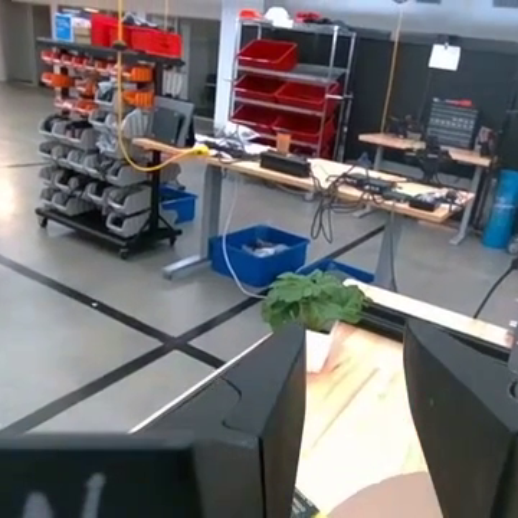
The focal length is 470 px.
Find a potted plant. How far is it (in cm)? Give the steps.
Position in the image: (312, 301)
Endpoints: (273, 282), (331, 327)
Size in pixels = sqrt((331 - 273)^2 + (327 - 282)^2) = 73 px
Real size: about 9.6 cm
Depth = focal length * real size / size in pixels = 470 * 9.6 / 73 = 61.8 cm
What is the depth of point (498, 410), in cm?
6.5
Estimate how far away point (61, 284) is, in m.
2.55
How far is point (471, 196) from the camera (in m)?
2.27
